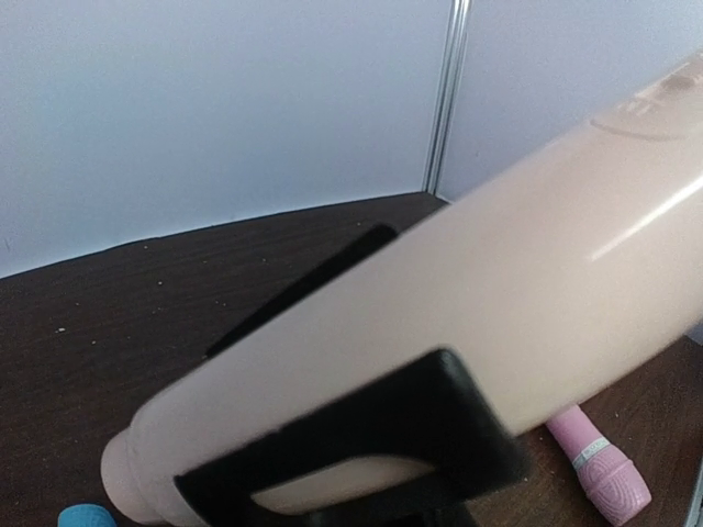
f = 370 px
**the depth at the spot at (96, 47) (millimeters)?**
Approximately 351 millimeters.

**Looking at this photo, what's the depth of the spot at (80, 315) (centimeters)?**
33.7 centimeters or so.

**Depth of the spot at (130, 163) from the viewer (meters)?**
The depth is 0.460 meters.

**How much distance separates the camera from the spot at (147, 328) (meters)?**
The depth is 0.340 meters.

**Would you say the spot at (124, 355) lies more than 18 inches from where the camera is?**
no

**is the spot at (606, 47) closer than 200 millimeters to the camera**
no

